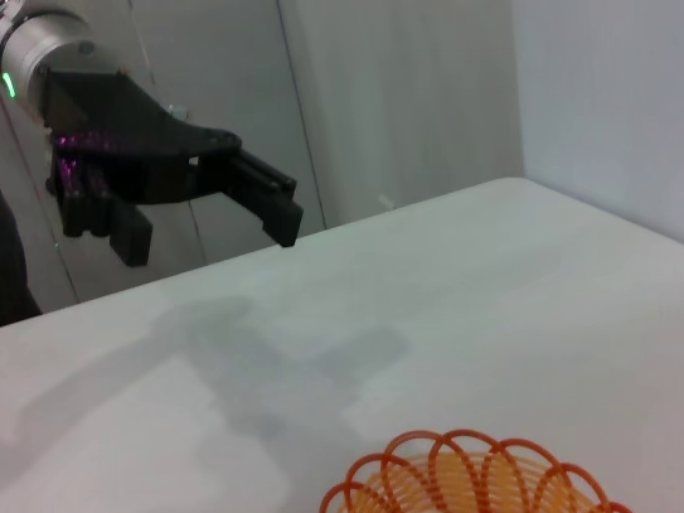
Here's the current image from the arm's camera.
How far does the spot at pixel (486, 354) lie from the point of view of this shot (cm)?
56.5 centimeters.
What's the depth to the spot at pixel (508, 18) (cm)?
82.1 centimeters.
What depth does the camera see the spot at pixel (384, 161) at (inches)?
62.2 inches.
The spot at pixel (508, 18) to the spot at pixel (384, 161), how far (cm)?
76.6 centimeters.
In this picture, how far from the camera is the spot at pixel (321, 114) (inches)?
73.5 inches.
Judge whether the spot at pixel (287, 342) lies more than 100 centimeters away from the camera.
No.
